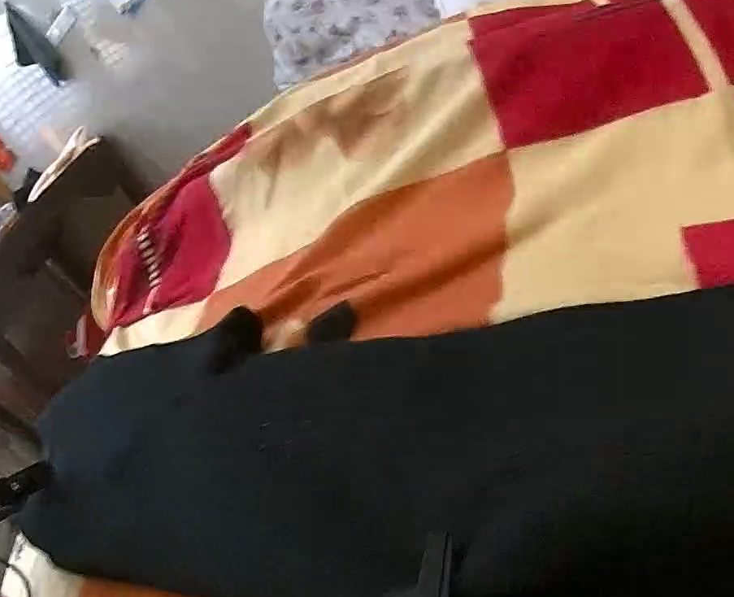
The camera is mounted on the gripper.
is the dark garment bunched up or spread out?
It's spread out mostly flat.
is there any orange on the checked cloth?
yes, orange patches
What's the depth of the pants seen at 549,433 in this frame in centimetres?
That's 12.3 cm.
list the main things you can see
black garment, checked bedcover, pale patterned cloth, dark wooden furniture, grey floor
